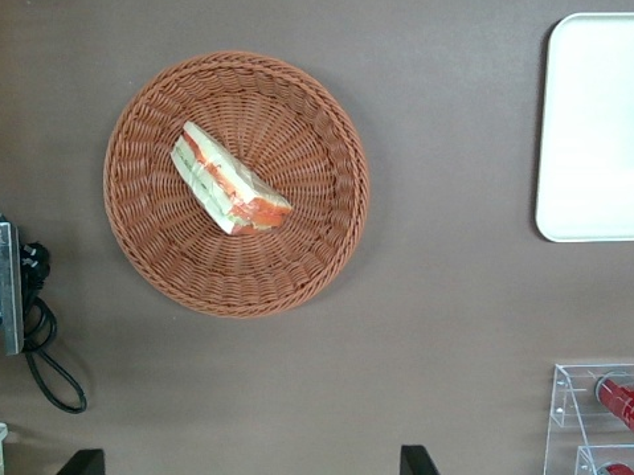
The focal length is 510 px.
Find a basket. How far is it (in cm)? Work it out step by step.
Position in the image: (274, 117)
Endpoints: (141, 89), (331, 279)
Span in pixels = √((331 - 141)² + (279 - 89)²) = 269 px
Physical span ≈ 29.3 cm
Distance = focal length · physical span / span in pixels = 510 · 29.3 / 269 = 55.6 cm
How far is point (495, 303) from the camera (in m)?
0.659
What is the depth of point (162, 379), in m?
0.673
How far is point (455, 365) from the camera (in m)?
0.676
